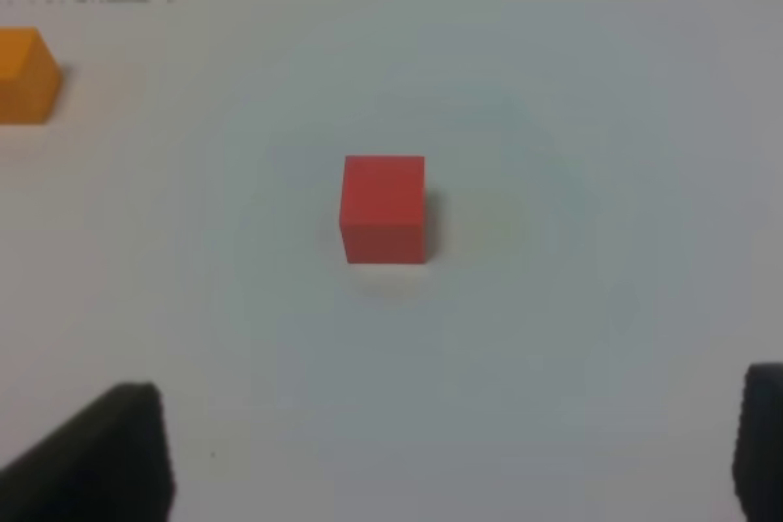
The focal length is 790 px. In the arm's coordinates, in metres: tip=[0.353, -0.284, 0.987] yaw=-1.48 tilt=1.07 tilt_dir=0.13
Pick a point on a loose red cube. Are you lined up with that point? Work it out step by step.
Loose red cube: at (384, 209)
Going straight down, the gripper lands: below the picture
Error right in the picture ≈ -0.020 m
Error up in the picture ≈ 0.159 m
Picture right, in the arm's axes = (cos(yaw), sin(yaw)) = (cos(-1.48), sin(-1.48)) = (0.091, -0.996)
Picture up, in the arm's axes = (-sin(yaw), cos(yaw)) = (0.996, 0.091)
Move = error right * picture right + error up * picture up = -0.020 * (0.091, -0.996) + 0.159 * (0.996, 0.091) = (0.157, 0.034) m
Target = tip + move = (0.353, -0.284) + (0.157, 0.034) = (0.510, -0.250) m
Distance to move = sqrt(0.157^2 + 0.034^2) = 0.161 m
Lined up (within 0.02 m)? 0.161 >= 0.02, so no
